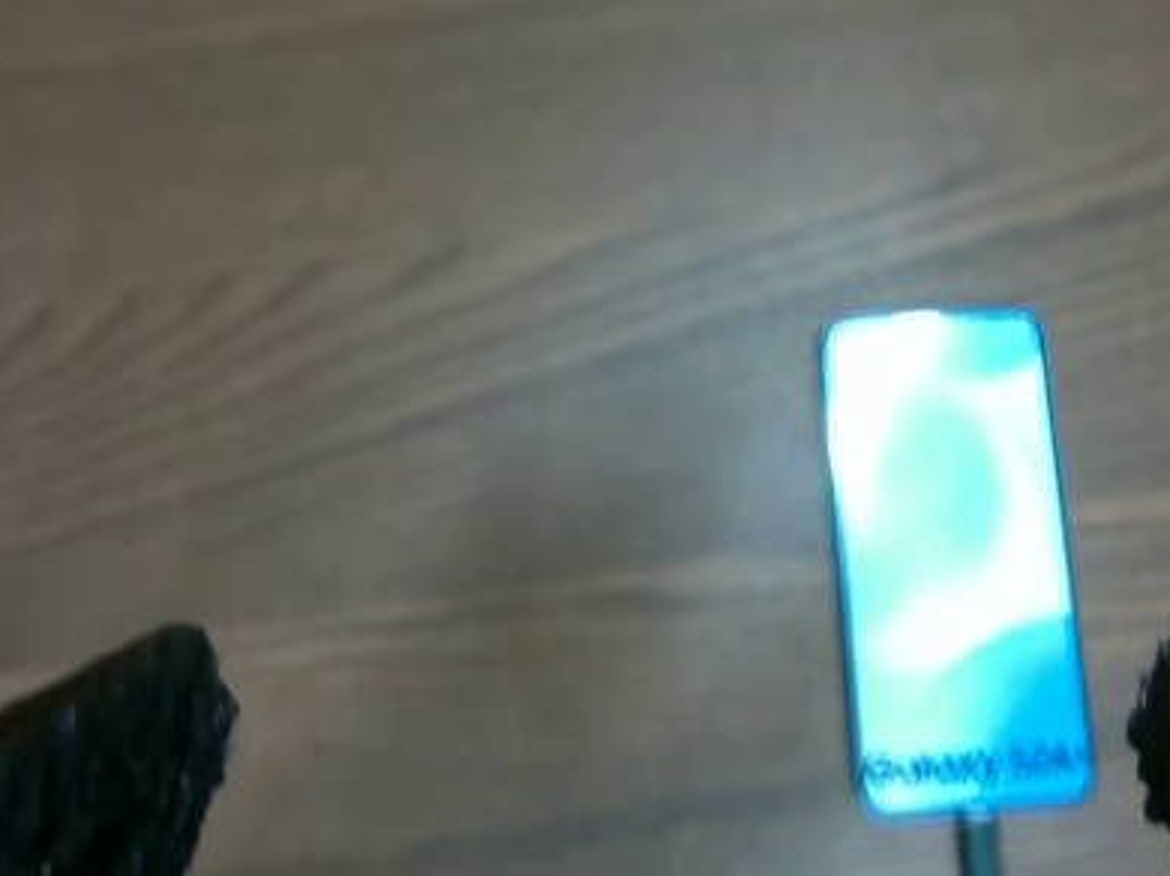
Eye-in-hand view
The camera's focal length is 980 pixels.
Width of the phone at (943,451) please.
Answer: About 7.5 centimetres across.
